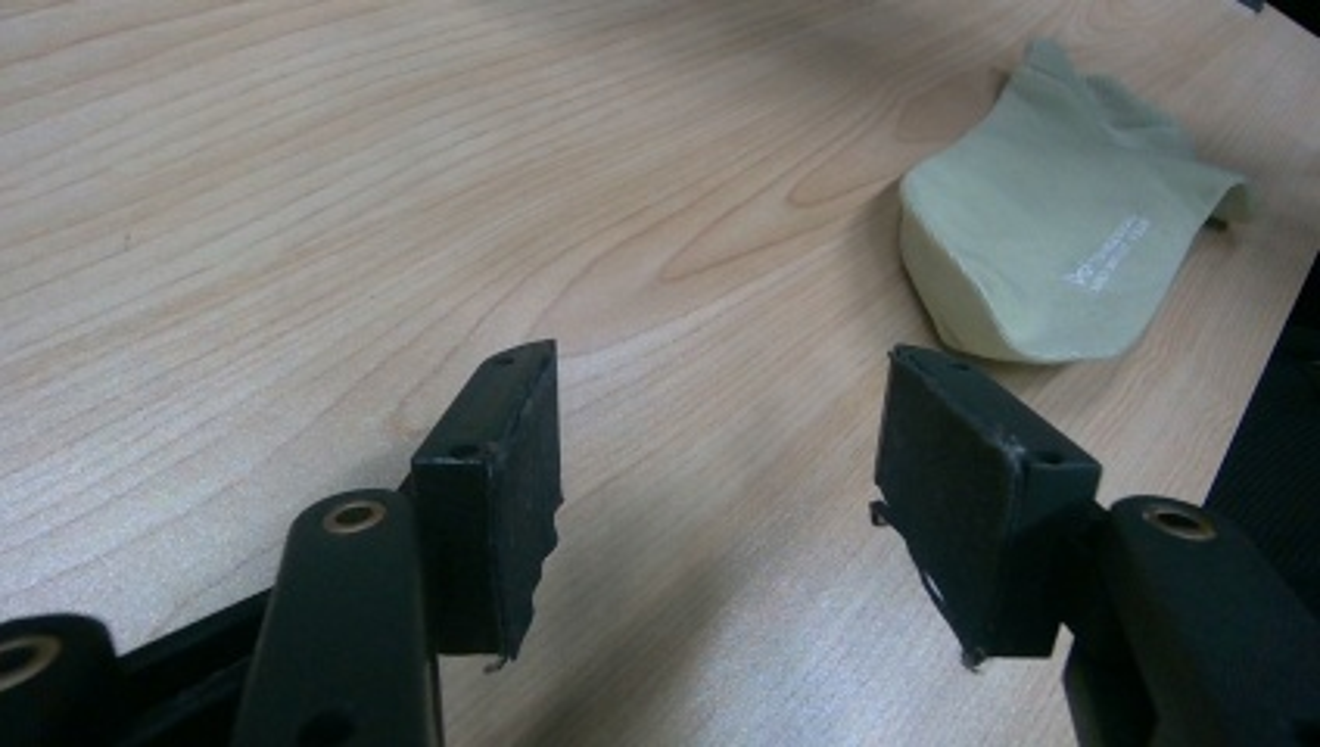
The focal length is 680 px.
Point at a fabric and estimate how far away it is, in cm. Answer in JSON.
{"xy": [1056, 210], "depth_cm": 21.3}
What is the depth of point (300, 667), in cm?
4.9
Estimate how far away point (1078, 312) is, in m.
0.18
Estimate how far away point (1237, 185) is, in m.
0.22
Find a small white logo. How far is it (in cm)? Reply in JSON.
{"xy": [1094, 272], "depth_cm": 19.5}
